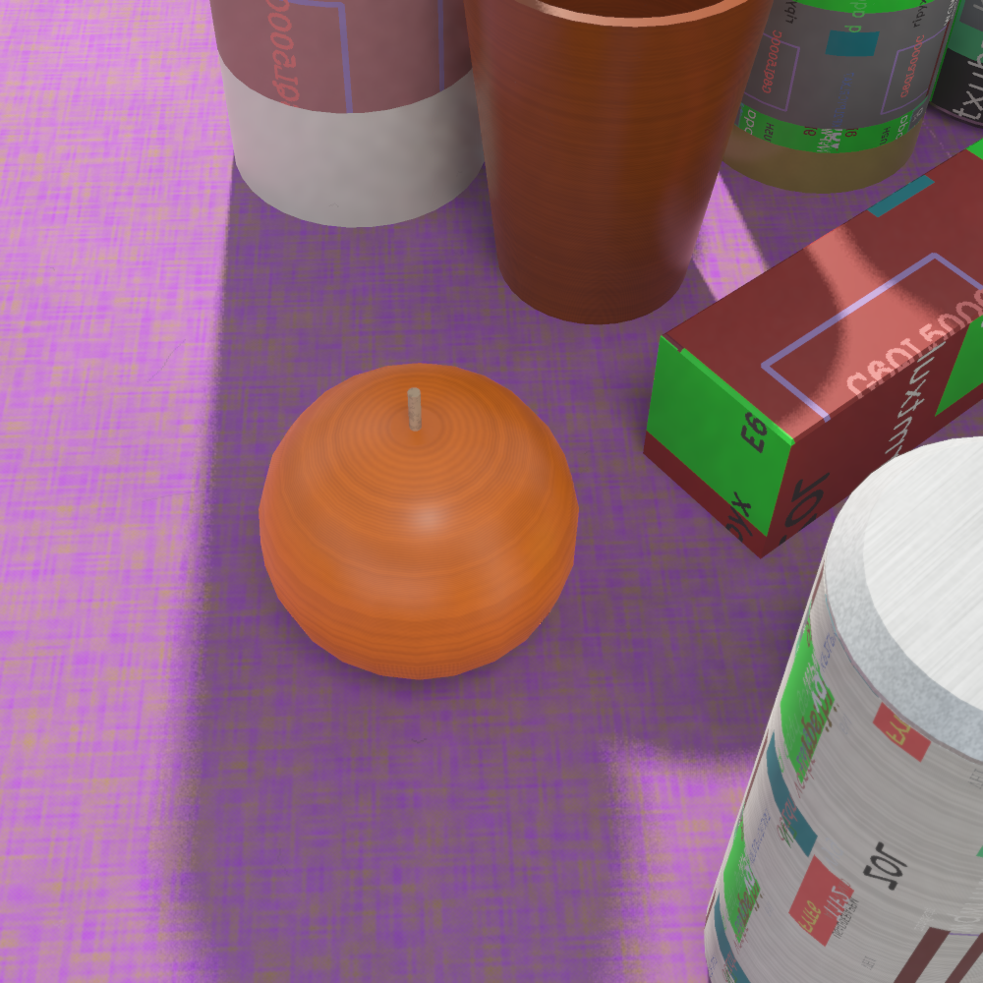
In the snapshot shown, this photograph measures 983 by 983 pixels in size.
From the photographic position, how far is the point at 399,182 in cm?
41.2

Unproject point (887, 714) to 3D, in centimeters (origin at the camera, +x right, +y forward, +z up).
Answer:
(4.9, 18.3, -2.7)

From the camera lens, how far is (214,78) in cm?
46.2

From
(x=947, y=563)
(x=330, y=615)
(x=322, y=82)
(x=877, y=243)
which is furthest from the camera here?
(x=322, y=82)

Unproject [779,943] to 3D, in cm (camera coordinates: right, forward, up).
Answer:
(4.7, 24.5, -7.5)

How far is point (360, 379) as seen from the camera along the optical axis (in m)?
0.309

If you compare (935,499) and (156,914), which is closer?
(935,499)

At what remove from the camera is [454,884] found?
30.2 centimetres

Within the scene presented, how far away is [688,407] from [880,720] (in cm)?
16.6

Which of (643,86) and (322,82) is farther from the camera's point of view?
(322,82)

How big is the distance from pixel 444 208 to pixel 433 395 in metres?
0.140

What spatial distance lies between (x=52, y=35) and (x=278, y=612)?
0.237 meters

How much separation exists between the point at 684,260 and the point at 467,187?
7.5 centimetres

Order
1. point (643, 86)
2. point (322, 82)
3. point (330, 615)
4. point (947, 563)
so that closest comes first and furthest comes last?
1. point (947, 563)
2. point (330, 615)
3. point (643, 86)
4. point (322, 82)

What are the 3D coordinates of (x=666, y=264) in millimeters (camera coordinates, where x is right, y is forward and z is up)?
(46, 387, 59)

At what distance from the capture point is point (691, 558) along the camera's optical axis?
353 millimetres

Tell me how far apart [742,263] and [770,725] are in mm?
211

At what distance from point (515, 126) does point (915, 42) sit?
123 mm

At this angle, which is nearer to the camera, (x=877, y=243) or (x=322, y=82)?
(x=877, y=243)

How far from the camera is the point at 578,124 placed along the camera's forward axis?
33.8 centimetres

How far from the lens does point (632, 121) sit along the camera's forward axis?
335mm

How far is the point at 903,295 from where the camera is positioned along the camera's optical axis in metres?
0.345

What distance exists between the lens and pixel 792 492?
337 mm
